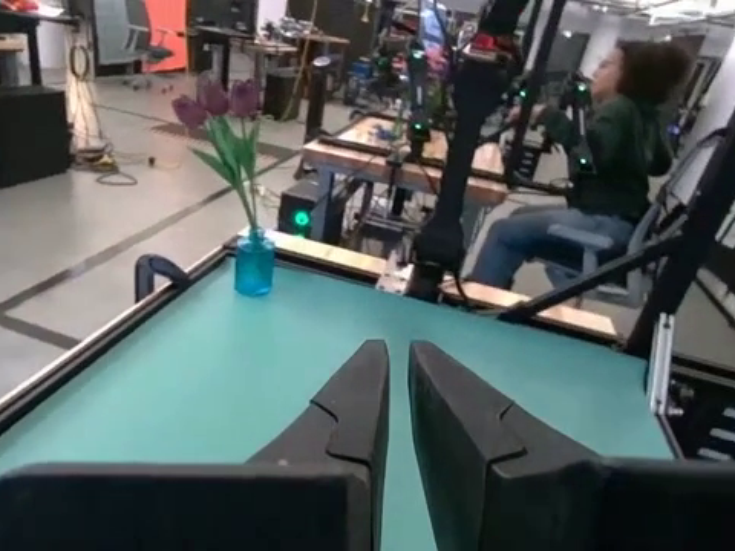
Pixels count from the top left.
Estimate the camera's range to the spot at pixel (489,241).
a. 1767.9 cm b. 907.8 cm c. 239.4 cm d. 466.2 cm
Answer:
c
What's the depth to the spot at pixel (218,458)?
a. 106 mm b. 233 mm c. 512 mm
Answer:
c
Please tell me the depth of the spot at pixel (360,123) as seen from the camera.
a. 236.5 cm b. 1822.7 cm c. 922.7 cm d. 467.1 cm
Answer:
a
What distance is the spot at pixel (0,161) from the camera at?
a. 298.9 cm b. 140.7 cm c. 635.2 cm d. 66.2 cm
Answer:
a
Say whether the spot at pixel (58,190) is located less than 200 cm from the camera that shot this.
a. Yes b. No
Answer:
b
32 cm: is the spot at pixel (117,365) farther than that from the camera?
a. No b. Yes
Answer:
b
